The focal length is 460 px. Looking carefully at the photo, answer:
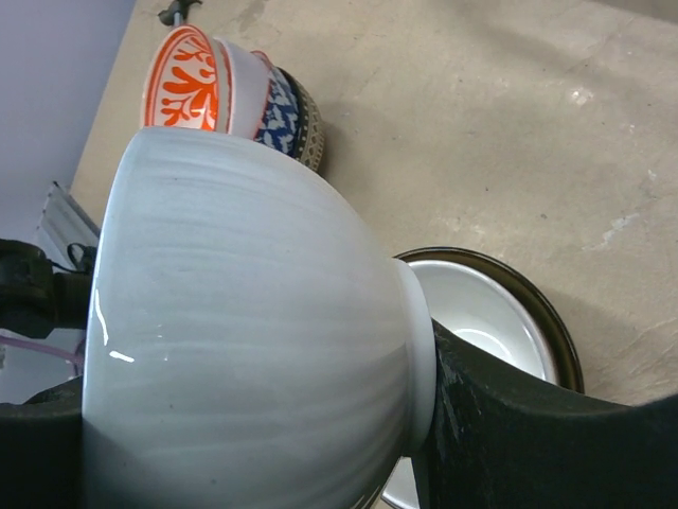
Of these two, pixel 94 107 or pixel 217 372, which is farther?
pixel 94 107

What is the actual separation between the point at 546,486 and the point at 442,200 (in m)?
0.26

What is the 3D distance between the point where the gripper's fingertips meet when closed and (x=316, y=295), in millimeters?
70

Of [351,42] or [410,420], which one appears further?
[351,42]

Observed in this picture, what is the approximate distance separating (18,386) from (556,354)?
0.78m

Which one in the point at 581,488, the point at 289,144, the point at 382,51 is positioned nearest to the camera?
the point at 581,488

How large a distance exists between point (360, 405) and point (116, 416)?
0.04 metres

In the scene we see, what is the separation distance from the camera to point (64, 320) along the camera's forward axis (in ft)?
1.50

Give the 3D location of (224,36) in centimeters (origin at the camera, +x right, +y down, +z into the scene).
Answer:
(-12.3, -23.1, 48.3)

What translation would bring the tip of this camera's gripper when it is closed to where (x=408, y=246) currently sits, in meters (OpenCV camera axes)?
(0.056, -0.023, 0.164)

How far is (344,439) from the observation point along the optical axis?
7.6 centimetres

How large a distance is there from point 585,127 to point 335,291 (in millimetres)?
234

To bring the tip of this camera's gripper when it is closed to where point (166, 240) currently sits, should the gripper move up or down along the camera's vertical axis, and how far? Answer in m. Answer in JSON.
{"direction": "up", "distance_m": 0.020}

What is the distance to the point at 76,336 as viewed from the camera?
58.1 centimetres

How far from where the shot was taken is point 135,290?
66 millimetres

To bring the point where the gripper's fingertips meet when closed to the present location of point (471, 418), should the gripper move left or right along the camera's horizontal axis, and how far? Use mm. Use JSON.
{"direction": "right", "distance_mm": 32}

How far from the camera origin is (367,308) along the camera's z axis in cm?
8.6

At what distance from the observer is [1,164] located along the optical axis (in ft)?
2.09

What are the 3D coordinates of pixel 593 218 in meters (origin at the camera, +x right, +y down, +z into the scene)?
(0.134, -0.019, 0.249)

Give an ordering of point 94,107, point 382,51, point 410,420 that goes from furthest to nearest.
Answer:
point 94,107
point 382,51
point 410,420

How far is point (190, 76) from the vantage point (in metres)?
0.34

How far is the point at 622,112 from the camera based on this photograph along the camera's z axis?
0.25 m

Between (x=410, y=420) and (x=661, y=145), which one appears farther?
(x=661, y=145)

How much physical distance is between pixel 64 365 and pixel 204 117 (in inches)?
17.54

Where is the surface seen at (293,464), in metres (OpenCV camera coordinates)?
(-0.007, 0.033, 0.070)

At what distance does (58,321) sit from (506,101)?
454 mm

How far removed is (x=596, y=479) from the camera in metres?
0.05
